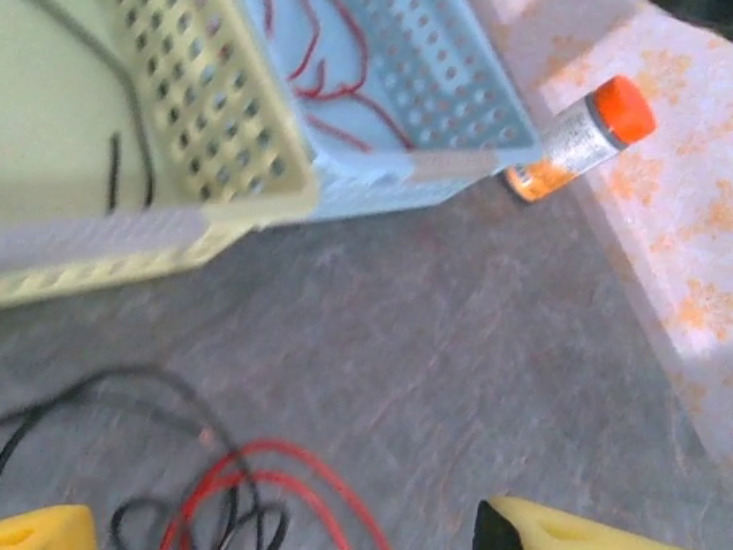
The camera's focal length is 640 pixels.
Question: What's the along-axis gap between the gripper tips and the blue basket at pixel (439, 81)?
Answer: 396 millimeters

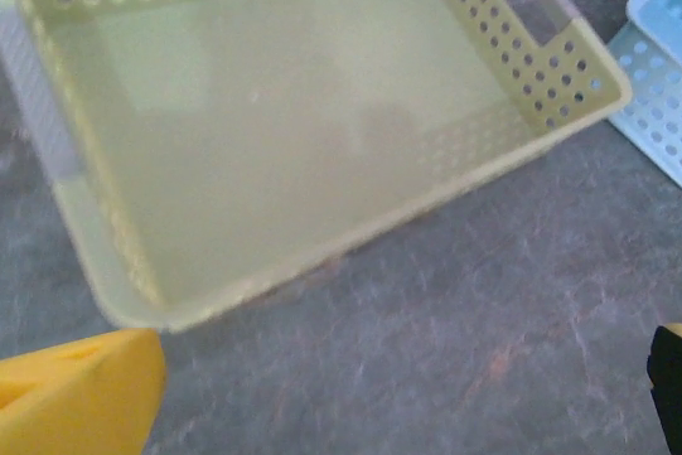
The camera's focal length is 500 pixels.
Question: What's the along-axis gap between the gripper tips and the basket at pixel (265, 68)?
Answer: 240 millimeters

